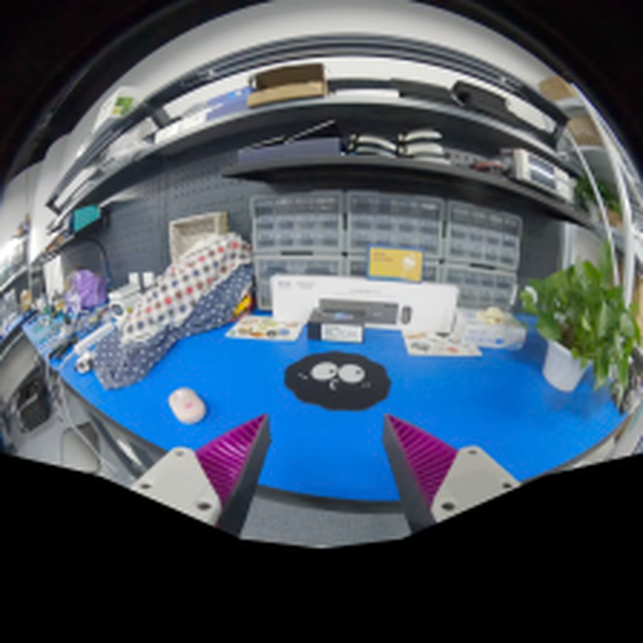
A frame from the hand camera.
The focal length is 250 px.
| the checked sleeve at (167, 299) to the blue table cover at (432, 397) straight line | 703 millimetres. |
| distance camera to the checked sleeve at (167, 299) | 614 millimetres. |
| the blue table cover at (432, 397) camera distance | 435 millimetres. |
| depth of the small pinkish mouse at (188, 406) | 365 millimetres. |
